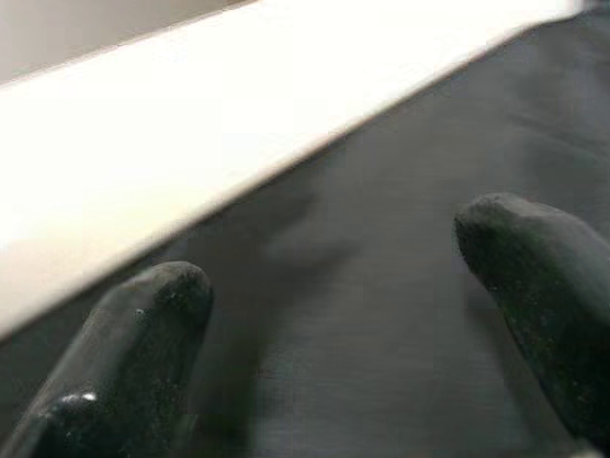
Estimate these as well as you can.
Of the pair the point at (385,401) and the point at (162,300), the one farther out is the point at (385,401).
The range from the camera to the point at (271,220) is 18 cm.
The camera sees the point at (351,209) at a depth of 18 cm.
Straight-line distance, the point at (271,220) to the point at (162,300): 10 cm.
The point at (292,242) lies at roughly 17 cm from the camera.
